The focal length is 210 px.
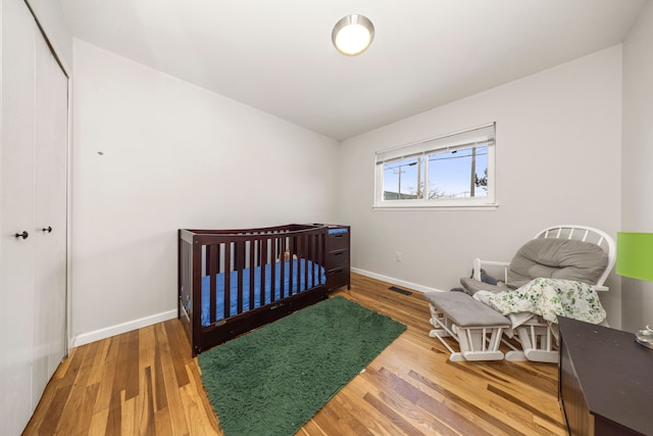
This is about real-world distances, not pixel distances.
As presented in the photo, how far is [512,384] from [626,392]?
0.72 m

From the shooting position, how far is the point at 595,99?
1.60 m

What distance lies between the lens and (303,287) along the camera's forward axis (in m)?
2.14

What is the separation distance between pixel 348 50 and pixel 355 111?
1.22 m

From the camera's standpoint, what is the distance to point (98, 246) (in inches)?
63.6

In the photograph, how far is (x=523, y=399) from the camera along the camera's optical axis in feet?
3.65

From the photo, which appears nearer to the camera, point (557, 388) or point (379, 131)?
point (557, 388)

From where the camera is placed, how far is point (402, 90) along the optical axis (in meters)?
2.09

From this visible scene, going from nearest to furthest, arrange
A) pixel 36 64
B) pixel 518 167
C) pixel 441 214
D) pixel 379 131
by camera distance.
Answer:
pixel 36 64 → pixel 518 167 → pixel 441 214 → pixel 379 131

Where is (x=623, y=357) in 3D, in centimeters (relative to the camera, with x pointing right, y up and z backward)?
(117, -55, -81)

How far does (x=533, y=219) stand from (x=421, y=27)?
1.85 meters

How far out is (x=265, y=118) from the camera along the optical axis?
2604 mm

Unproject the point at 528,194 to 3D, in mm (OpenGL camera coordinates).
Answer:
(1855, 216, -1892)

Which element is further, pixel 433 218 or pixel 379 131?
pixel 379 131

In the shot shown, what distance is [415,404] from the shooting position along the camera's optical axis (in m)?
1.09

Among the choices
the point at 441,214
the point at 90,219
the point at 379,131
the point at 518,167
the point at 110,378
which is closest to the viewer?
the point at 110,378

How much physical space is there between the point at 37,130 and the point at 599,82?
368cm

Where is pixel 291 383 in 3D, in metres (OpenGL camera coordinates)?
(-0.21, -0.97, -1.21)

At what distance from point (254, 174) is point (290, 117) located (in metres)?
0.91

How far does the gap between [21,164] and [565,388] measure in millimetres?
2704

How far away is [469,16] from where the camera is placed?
51.4 inches

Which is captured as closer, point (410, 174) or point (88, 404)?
point (88, 404)

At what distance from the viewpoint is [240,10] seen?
1.29m
